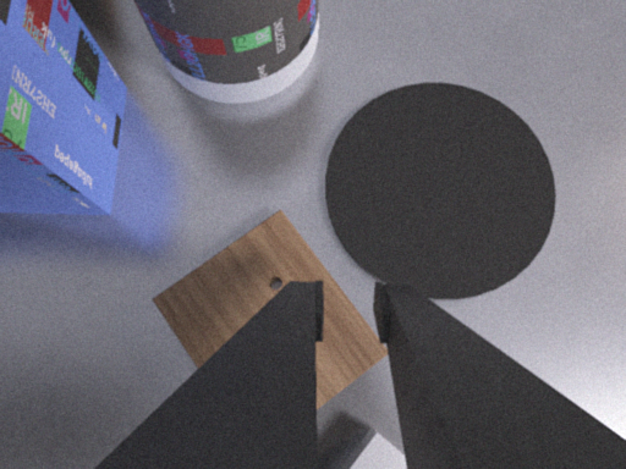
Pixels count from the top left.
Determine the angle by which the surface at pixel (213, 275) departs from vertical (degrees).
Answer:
90
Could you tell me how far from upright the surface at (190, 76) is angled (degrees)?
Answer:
1
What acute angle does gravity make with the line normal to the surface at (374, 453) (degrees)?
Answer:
0
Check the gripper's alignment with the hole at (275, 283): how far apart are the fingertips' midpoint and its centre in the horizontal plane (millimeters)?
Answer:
25
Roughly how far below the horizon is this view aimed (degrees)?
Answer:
75
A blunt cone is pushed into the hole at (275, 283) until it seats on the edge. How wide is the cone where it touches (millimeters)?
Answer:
5
